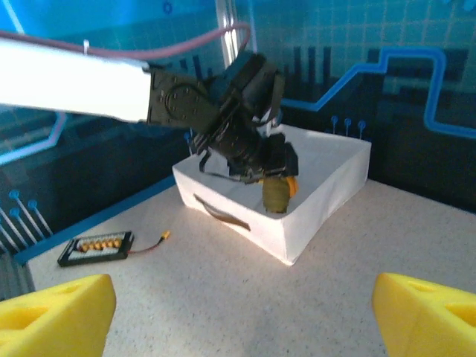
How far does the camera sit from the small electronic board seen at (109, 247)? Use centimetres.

approximately 60.5 centimetres

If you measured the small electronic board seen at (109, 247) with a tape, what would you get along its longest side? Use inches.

approximately 6.0 inches

